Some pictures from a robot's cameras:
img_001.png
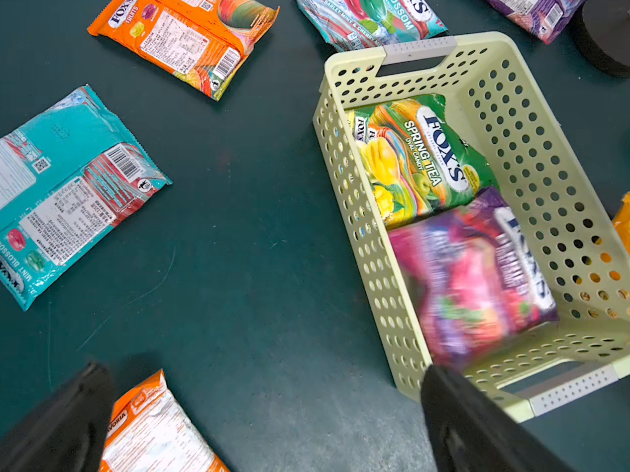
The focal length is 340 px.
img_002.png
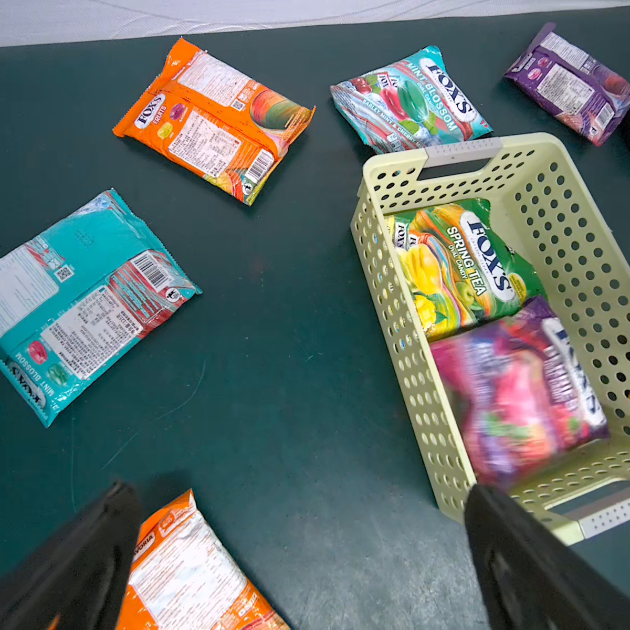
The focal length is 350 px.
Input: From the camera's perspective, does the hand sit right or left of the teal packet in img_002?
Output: Right.
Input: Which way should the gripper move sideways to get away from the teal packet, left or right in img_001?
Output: Right.
